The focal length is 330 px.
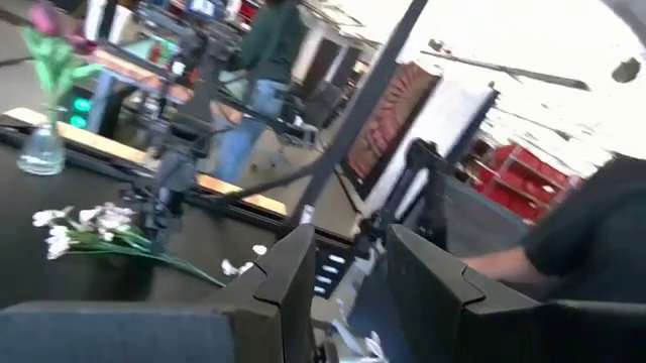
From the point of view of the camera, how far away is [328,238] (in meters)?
1.028

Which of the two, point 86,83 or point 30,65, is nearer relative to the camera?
point 86,83

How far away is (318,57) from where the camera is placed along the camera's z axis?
422.5 centimetres

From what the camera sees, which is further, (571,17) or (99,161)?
(571,17)

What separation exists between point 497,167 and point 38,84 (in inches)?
176.67

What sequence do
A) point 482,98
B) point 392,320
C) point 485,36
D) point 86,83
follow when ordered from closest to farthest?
point 392,320
point 86,83
point 482,98
point 485,36

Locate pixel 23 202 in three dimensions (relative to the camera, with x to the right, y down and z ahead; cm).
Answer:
(-55.6, 3.3, 59.7)

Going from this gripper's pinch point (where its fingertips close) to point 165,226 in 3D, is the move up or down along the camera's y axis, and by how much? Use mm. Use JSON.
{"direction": "down", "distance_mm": 61}

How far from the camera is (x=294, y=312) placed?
66 mm

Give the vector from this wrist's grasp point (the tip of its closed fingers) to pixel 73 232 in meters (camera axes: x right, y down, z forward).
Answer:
(-0.466, 0.068, 0.476)

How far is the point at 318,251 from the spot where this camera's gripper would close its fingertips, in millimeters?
908

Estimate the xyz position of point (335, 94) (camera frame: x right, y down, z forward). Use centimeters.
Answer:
(11.2, -96.8, 351.2)

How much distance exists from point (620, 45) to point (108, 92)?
3610 mm

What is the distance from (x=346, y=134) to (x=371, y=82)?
144mm

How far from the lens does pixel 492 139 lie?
11.511 feet

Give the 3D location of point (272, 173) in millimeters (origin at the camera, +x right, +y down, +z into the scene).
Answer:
(-578, -114, 3566)

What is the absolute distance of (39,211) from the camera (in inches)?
23.51

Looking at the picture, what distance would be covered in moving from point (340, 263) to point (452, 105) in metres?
2.298

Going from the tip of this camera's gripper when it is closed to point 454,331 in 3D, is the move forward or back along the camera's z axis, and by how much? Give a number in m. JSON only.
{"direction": "back", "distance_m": 0.047}

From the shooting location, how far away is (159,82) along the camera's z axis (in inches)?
65.75

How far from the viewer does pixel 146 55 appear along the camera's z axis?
1.825m

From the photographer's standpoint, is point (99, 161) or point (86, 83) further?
point (86, 83)

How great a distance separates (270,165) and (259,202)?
275.0 centimetres

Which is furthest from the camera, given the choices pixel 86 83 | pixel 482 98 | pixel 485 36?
pixel 485 36

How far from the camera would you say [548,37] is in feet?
9.681

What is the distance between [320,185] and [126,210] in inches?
18.30

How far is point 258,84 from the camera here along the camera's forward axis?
1.982 m
